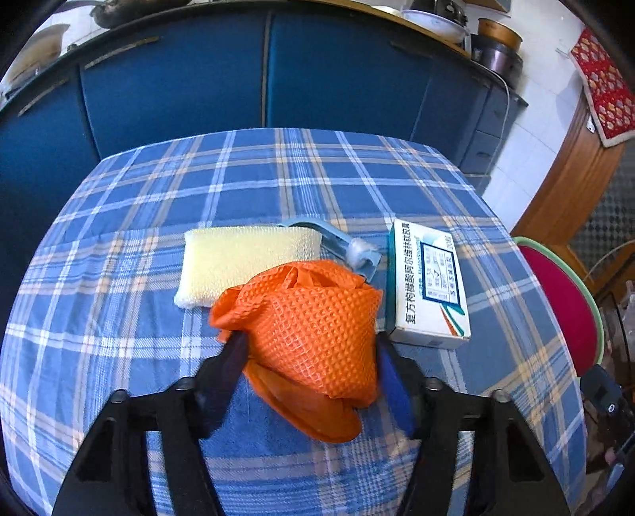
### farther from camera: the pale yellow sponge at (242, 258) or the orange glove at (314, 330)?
The pale yellow sponge is deeper.

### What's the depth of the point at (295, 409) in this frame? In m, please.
Estimated at 0.093 m.

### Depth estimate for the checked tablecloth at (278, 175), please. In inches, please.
About 9.1 in from the camera.

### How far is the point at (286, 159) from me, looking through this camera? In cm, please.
Around 25.2 cm.

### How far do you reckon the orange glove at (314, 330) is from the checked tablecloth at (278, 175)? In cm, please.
About 18.5 cm apart.

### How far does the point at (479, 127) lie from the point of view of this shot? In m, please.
0.712 m, roughly.

